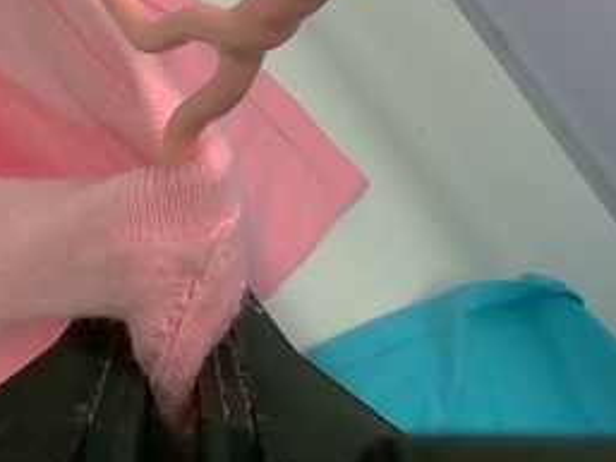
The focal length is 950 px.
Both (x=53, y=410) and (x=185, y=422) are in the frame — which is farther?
(x=185, y=422)

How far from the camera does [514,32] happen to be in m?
0.66

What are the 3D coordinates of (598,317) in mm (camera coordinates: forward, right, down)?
(622, 178, 52)

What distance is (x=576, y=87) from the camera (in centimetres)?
65.6

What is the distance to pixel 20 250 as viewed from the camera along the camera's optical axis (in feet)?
0.47

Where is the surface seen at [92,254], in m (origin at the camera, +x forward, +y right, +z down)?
(0.124, -0.029, 0.003)

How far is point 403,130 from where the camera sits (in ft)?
1.92

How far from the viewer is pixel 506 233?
60.3cm

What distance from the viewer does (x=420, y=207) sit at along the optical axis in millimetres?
574

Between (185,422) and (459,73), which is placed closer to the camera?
(185,422)

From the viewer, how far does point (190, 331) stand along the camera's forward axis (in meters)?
0.11

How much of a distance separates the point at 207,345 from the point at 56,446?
0.03 m

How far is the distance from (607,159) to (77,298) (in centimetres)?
59.4

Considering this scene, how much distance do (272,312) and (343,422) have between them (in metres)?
0.42

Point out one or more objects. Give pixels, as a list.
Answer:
- hanger [260,17]

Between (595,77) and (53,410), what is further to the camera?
(595,77)

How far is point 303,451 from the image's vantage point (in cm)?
7.8
